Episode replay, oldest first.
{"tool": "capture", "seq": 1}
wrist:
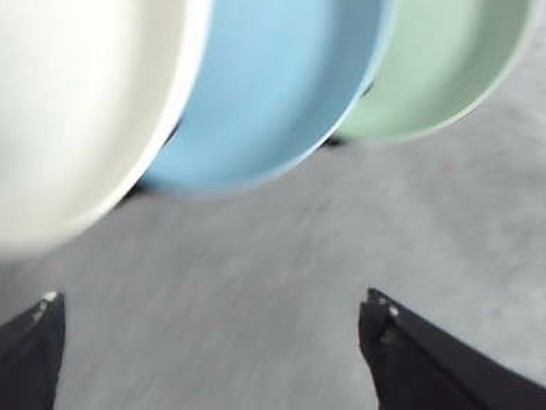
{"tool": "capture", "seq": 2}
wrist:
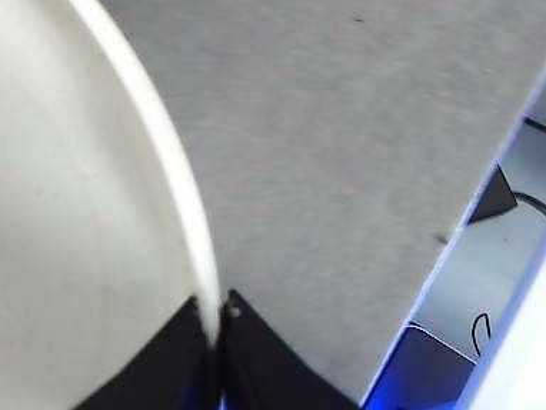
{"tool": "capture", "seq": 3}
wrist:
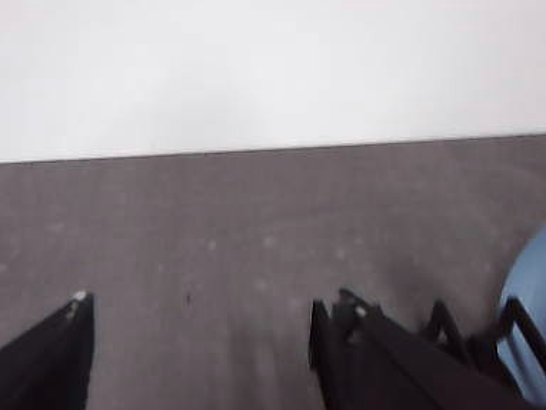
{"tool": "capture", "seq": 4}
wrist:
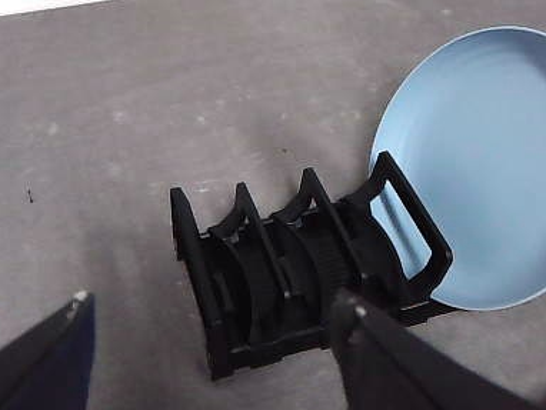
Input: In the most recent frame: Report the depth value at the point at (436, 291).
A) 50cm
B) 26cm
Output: A) 50cm
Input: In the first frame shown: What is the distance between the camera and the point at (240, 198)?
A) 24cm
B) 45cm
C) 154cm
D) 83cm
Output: B) 45cm
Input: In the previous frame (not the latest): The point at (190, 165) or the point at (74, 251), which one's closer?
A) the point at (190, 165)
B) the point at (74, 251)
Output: B) the point at (74, 251)
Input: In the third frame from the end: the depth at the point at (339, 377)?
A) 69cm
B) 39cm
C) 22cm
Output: B) 39cm
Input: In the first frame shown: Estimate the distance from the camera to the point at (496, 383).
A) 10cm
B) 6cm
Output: A) 10cm
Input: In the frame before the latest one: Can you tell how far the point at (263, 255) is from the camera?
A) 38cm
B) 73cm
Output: B) 73cm
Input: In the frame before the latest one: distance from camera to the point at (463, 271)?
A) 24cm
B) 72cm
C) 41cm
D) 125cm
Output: B) 72cm
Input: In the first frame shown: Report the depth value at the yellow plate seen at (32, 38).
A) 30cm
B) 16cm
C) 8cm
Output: A) 30cm
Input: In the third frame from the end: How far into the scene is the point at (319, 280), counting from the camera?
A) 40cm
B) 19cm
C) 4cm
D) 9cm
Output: A) 40cm
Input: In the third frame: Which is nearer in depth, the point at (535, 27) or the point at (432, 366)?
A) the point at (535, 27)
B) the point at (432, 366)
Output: B) the point at (432, 366)
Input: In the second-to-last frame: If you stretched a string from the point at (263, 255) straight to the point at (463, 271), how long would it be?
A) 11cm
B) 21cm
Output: B) 21cm
